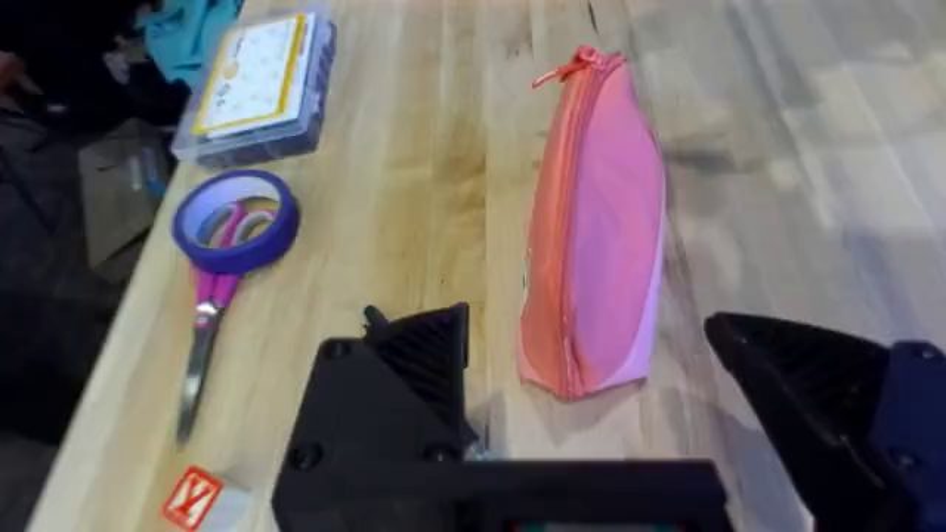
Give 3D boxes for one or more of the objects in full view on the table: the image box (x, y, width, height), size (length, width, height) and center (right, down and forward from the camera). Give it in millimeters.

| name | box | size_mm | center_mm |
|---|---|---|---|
| pink pencil case | [517, 46, 148, 353] | [207, 77, 97] | [76, -26, 332] |

